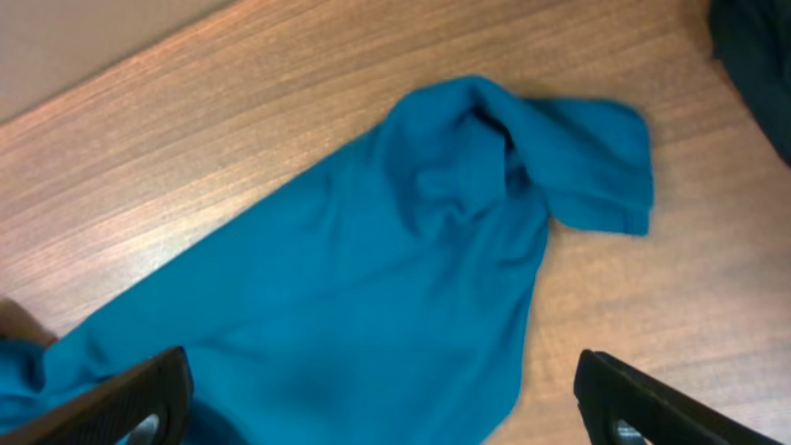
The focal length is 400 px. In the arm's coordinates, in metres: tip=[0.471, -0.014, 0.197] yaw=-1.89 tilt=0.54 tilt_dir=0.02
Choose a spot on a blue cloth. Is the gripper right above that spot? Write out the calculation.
Blue cloth: pixel (341, 308)
Spot straight below the gripper: (447, 292)
Offset right in the picture ≈ -0.079 m
Offset up in the picture ≈ -0.013 m
Picture right, in the arm's axes = (cos(yaw), sin(yaw)) = (cos(-1.89), sin(-1.89)) = (-0.314, -0.949)
Picture up, in the arm's axes = (-sin(yaw), cos(yaw)) = (0.949, -0.314)
Move = offset right × picture right + offset up × picture up = -0.079 × (-0.314, -0.949) + (-0.013) × (0.949, -0.314) = (0.012, 0.079) m
New position = tip + move = (0.471, -0.014) + (0.012, 0.079) = (0.483, 0.065) m
Length of the move = √(0.012² + 0.079²) = 0.080 m
Lined up (within 0.02 m)? 0.080 ≥ 0.02, so no
